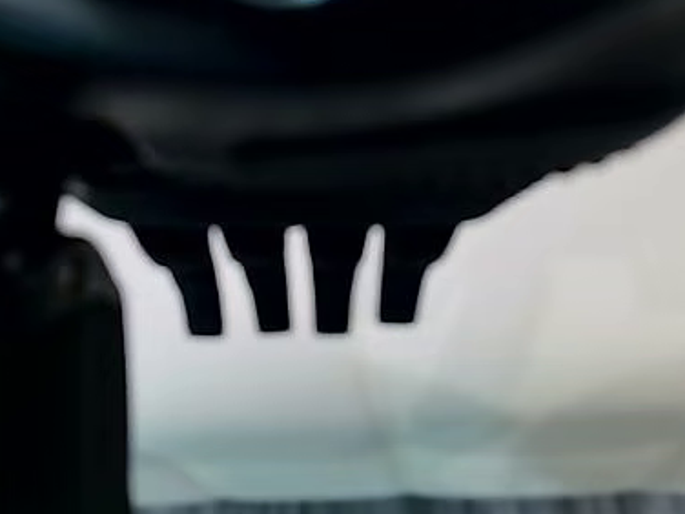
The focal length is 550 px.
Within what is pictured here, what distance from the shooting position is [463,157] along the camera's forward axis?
68mm

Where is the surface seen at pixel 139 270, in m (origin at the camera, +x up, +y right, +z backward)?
(-0.009, -0.120, -0.323)

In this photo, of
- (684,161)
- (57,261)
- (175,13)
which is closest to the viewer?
(175,13)

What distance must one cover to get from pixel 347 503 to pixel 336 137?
62.2 centimetres

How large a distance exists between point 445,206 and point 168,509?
70.8cm

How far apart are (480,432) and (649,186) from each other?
0.493 ft

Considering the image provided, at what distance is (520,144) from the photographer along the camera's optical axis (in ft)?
0.22

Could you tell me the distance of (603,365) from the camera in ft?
0.86

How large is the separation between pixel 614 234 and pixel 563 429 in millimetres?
107

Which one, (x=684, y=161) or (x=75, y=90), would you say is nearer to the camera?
(x=75, y=90)

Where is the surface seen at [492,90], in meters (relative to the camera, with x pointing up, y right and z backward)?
(0.016, 0.015, -0.059)

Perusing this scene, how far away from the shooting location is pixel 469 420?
291mm

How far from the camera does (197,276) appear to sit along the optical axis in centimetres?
12.9

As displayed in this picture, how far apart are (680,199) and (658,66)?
0.780 ft

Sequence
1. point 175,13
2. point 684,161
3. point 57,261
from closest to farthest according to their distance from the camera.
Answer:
point 175,13, point 57,261, point 684,161

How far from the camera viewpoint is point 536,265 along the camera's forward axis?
0.27 meters

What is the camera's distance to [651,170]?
0.903ft

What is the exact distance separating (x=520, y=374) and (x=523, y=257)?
0.190 ft

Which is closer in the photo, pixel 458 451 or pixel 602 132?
pixel 602 132

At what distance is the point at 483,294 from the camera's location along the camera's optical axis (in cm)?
27.1

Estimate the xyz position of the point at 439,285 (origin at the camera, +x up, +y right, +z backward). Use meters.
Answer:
(-0.015, 0.049, -0.278)

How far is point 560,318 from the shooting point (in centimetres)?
26.3
